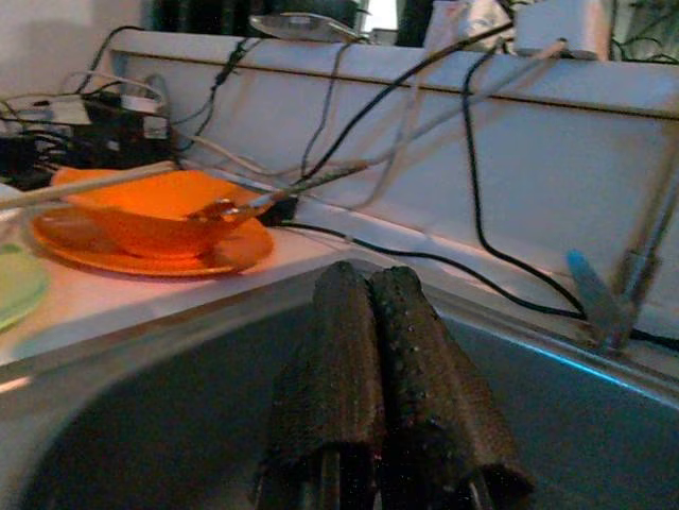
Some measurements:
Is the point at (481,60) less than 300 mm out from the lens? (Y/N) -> N
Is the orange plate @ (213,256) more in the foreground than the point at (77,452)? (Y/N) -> N
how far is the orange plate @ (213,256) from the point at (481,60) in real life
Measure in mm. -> Between the point at (481,60) and the orange plate @ (213,256), the distance is 311 mm.
